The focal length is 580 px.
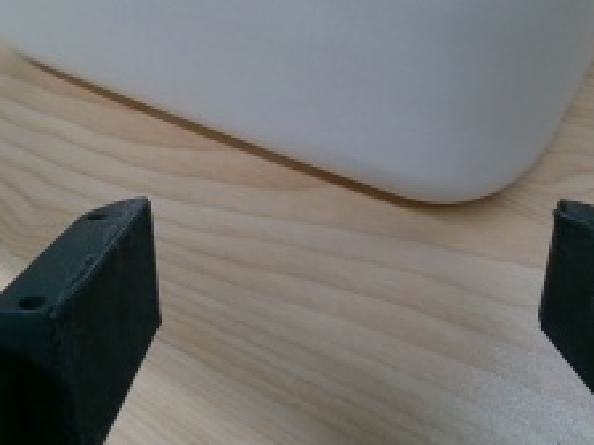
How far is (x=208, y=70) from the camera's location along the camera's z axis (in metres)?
0.174

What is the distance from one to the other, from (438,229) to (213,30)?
0.089m

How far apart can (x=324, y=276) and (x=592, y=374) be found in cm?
9.4

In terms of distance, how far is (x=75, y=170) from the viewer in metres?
0.218

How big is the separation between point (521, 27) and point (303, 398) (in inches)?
4.10

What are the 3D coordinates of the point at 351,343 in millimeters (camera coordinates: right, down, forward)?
(15, 34, 161)

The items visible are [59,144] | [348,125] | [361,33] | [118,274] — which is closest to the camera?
[118,274]

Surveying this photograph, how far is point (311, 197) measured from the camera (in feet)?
0.634

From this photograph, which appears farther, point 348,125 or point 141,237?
point 348,125

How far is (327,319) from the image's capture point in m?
0.166

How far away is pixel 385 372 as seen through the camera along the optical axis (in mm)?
154

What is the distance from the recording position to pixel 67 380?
6.9 centimetres

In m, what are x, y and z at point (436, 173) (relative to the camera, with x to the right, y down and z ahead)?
(0.039, -0.014, 0.160)

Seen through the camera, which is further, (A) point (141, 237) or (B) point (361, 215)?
(B) point (361, 215)

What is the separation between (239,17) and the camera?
5.75 inches

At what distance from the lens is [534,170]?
0.186 meters

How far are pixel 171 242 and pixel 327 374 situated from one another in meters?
0.070
